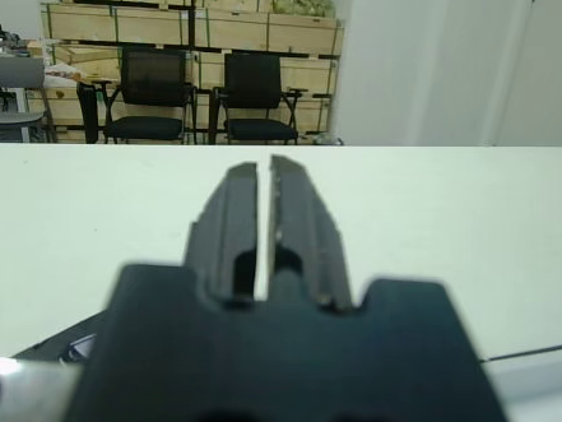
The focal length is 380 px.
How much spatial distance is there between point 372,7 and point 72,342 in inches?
111.26

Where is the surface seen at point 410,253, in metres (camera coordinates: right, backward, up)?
(0.116, -0.344, -0.037)

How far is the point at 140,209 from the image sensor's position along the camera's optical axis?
0.38 metres

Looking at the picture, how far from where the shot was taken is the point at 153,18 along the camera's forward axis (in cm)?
241.4

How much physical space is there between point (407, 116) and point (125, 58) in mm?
1996

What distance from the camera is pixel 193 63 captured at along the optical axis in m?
2.56

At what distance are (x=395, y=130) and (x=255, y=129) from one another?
1.11 metres

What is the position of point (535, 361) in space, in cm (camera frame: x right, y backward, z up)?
(13.1, -20.3, -7.8)

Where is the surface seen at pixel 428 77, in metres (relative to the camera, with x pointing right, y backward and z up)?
(1.047, -2.721, 0.954)

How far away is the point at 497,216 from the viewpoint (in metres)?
0.44

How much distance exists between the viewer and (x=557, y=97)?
243.1 cm

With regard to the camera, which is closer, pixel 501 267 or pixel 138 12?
pixel 501 267

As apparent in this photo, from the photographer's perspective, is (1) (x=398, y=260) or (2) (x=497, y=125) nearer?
(1) (x=398, y=260)

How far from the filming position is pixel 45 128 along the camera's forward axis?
2.34 meters

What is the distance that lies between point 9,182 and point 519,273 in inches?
20.81

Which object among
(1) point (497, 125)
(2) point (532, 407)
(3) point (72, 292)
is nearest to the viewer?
(2) point (532, 407)

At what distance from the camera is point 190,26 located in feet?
8.15

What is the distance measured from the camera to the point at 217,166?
540mm

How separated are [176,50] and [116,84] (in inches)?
18.76

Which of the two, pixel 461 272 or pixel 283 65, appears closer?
pixel 461 272

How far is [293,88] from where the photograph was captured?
282.7 centimetres

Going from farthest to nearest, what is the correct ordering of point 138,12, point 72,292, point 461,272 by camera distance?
point 138,12, point 461,272, point 72,292

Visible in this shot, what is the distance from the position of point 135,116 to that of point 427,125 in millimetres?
2096
